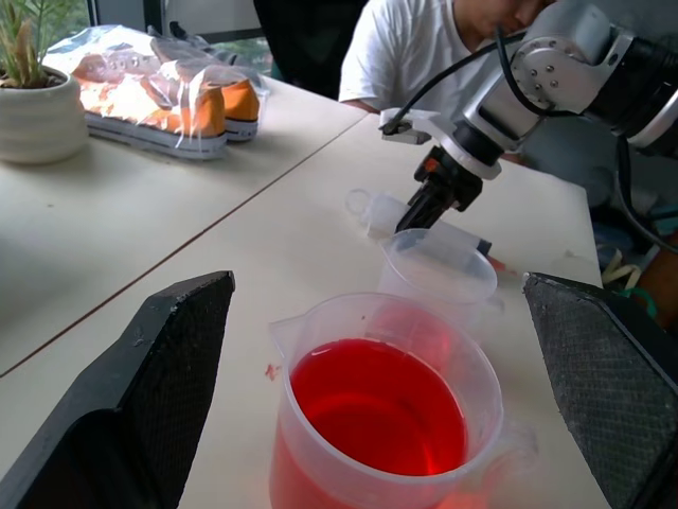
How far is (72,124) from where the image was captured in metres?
0.41

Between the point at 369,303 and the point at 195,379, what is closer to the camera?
the point at 195,379

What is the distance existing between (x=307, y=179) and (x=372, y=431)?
13.24 inches

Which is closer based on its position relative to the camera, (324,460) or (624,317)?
(624,317)

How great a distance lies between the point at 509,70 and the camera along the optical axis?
0.31 metres

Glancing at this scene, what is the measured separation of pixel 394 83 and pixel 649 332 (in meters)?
0.94

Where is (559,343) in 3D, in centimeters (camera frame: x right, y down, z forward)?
(4.5, 1.7, 8.4)

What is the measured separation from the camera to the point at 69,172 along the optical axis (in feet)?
1.33

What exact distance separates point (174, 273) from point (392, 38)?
29.41 inches

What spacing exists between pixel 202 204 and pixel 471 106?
0.27 meters

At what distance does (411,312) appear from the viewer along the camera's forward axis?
0.21 meters

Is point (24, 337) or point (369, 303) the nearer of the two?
point (369, 303)

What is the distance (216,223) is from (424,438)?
0.28m

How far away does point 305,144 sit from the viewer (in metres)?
0.57

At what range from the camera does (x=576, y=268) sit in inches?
18.67

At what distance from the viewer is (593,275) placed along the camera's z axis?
47.2 cm

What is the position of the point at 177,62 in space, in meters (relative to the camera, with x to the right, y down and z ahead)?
(-0.184, -0.224, 0.471)

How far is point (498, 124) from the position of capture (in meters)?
0.35

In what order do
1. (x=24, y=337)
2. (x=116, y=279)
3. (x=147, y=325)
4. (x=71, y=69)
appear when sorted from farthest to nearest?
(x=71, y=69)
(x=116, y=279)
(x=24, y=337)
(x=147, y=325)

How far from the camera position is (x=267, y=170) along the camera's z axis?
1.623ft

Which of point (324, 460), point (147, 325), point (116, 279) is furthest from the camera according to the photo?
point (116, 279)

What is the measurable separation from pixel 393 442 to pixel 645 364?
0.590 feet

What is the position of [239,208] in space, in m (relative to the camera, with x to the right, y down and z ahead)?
(-0.100, -0.050, 0.424)
